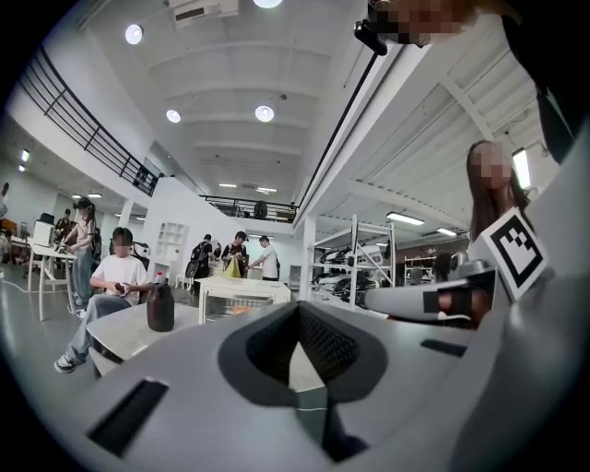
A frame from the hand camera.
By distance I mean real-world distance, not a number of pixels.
Let me check the distance from the spot at pixel (389, 236) to the spot at pixel (200, 226).

About 4.80 m

depth of the spot at pixel (200, 226)

About 3.86 m

The spot at pixel (389, 236) vs the spot at pixel (264, 167), which is nearer the lens?

The spot at pixel (389, 236)

From the camera, how far is the spot at pixel (200, 149)?

About 5.03 m

